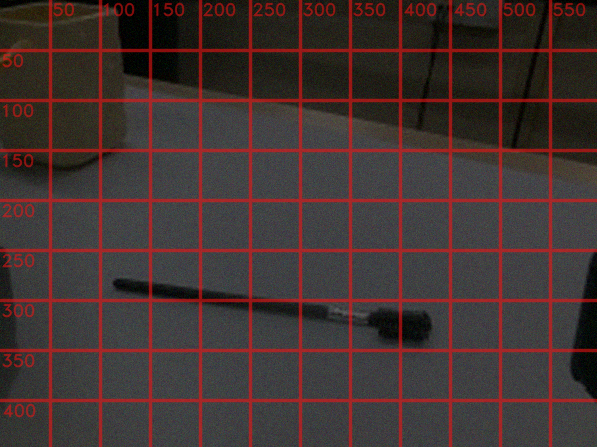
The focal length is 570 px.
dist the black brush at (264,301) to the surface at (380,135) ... 329 millimetres
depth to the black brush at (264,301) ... 291 millimetres
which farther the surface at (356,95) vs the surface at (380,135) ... the surface at (356,95)
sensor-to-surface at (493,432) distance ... 230 millimetres
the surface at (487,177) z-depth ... 446 millimetres
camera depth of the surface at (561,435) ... 231 millimetres
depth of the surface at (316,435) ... 223 millimetres
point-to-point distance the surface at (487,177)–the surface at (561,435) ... 248 millimetres
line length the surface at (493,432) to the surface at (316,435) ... 69 millimetres
